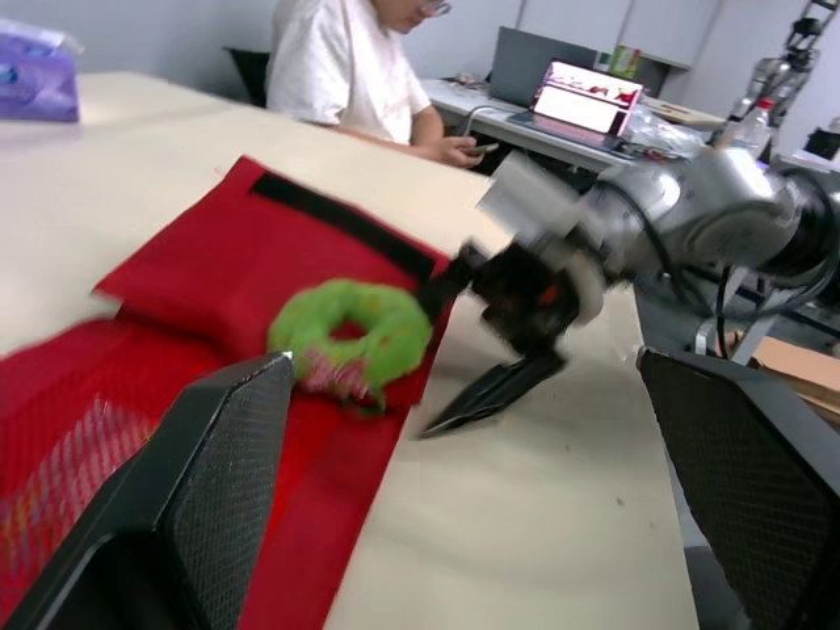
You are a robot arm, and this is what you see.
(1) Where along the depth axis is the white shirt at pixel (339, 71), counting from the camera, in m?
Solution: Approximately 0.955 metres.
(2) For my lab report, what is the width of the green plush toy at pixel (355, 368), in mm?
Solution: 76 millimetres, roughly.
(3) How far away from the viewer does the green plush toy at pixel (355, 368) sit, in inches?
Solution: The green plush toy at pixel (355, 368) sits about 9.7 inches away.
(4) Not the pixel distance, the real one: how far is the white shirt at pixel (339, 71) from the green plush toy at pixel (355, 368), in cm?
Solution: Roughly 86.6 centimetres.
